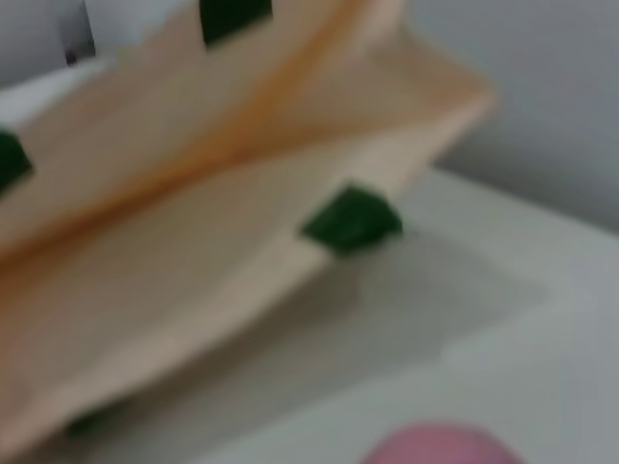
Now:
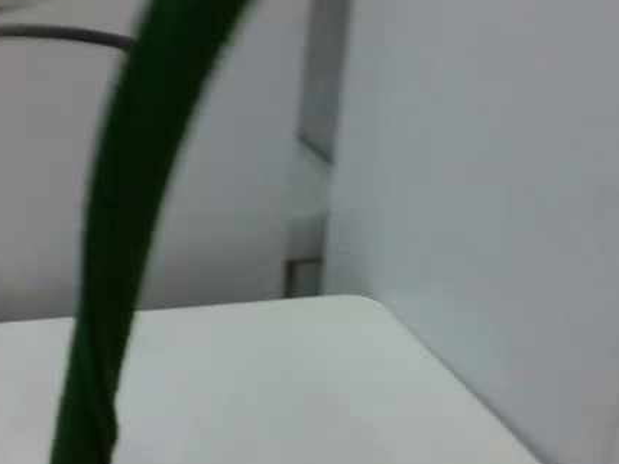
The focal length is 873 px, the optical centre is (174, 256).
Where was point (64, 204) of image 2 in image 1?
out of view
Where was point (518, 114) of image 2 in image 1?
out of view
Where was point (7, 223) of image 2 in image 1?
out of view
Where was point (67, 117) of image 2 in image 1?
out of view
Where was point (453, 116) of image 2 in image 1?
out of view
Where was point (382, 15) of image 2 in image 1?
out of view
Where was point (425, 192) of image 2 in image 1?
out of view
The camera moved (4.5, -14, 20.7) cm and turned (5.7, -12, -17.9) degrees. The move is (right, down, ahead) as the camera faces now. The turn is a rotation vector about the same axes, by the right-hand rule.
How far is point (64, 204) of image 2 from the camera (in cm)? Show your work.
In image 1: out of view, so can't triangulate
Estimated depth ≈ 74.7 cm
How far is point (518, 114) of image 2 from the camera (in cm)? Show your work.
In image 1: out of view, so can't triangulate
Estimated depth ≈ 55.1 cm
